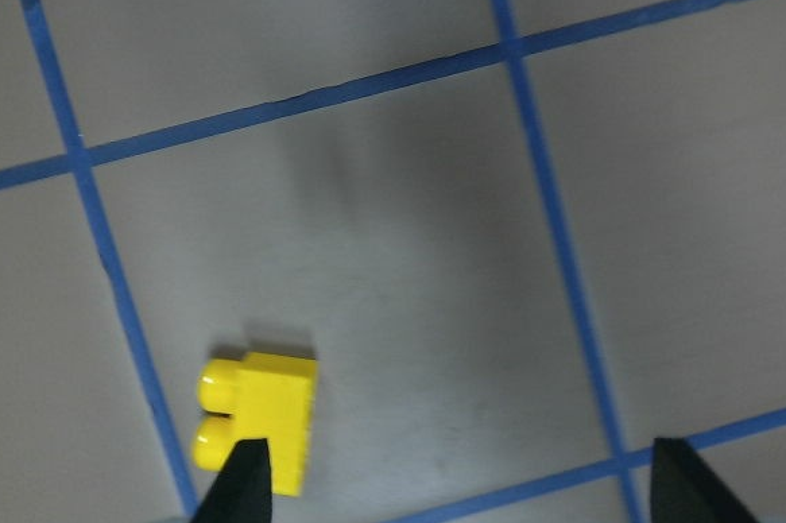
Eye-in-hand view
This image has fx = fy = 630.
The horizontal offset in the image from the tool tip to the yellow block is 9.1 cm left.
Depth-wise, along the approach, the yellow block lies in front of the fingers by 14.7 cm.
